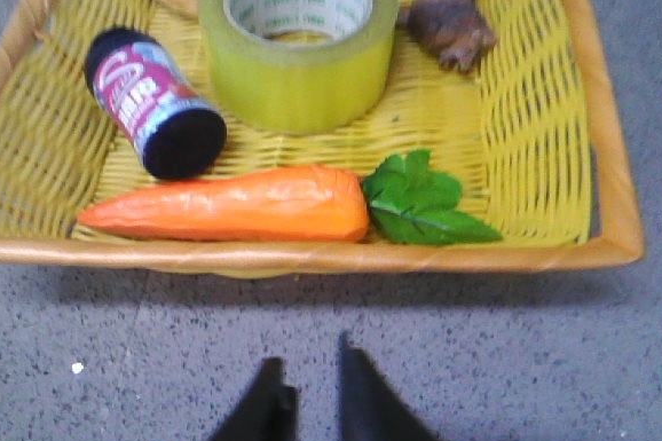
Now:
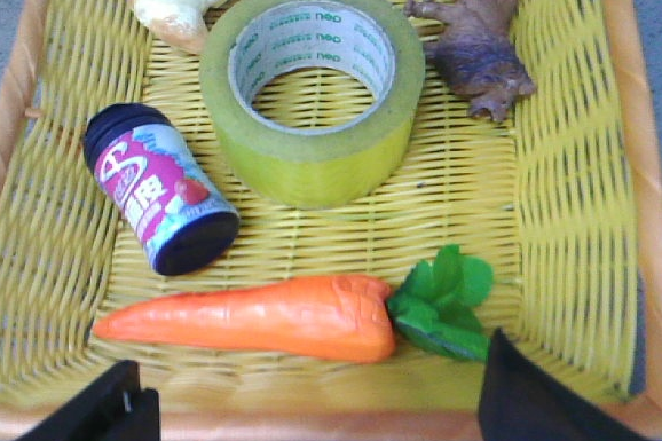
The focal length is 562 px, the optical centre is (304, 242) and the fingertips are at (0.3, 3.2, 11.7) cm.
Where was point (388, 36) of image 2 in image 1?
out of view
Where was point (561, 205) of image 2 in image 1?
[522, 119]
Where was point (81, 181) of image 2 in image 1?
[79, 100]
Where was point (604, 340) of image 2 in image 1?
[562, 210]
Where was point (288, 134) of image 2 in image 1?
[275, 46]
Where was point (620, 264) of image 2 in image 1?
[574, 146]
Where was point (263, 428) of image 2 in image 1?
[239, 253]
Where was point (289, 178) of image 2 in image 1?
[275, 89]
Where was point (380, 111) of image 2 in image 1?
[359, 35]
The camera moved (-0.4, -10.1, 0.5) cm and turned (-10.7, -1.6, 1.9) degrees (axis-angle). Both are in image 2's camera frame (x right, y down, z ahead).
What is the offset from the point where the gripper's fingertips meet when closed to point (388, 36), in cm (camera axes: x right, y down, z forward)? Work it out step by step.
Same point in image 1: out of view, so can't triangulate
Estimated depth ≈ 28.5 cm
Right of the camera = (x - centre x) × depth / focal length = (388 - 304) × 28.5 / 562 = 4.3 cm
Down from the camera = (y - centre y) × depth / focal length = (36 - 242) × 28.5 / 562 = -10.4 cm
From the fingertips = (right, down, depth) - fingertips = (4.3, -10.4, 28.5) - (0.3, 3.2, 11.7) = (4.0, -13.6, 16.8) cm
Between the fingers? no
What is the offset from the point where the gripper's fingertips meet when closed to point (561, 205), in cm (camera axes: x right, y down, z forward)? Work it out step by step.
Same point in image 1: (522, 119)
Lens distortion: small
Corrected for the turn = (522, 119) rotated by (10.7, 1.6, -1.9) degrees = (548, -8)
Shift in y = -8 - 205 = -213 px
Pixels from centre = -8 - 242 = -250 px
Depth = (focal length × move down - pixels from centre × move ahead) / shift = (562 × (-10.1) - (-250) × 0.5) / (-213) = (-5676.2 - (-125)) / (-213) = -5551.2 / (-213) = 26.1 cm
Right of the camera = (x - centre x) × depth / focal length = (561 - 304) × 26.1 / 562 = 11.9 cm
Down from the camera = (y - centre y) × depth / focal length = (205 - 242) × 26.1 / 562 = -1.7 cm
From the fingertips = (right, down, depth) - fingertips = (11.9, -1.7, 26.1) - (0.3, 3.2, 11.7) = (11.6, -4.9, 14.4) cm
Between the fingers? no
